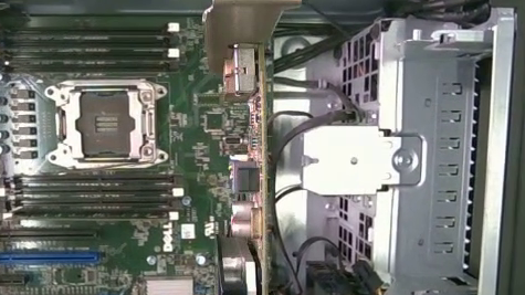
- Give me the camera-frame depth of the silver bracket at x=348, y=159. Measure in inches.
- It's about 11.9 in away.
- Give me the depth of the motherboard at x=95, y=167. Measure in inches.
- It's about 14.8 in away.
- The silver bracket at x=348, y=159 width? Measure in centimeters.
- Looks like 4.7 cm.
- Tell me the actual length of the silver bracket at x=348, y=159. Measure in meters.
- 0.084 m, roughly.
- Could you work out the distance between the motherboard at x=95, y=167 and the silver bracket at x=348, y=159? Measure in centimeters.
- roughly 21.0 cm
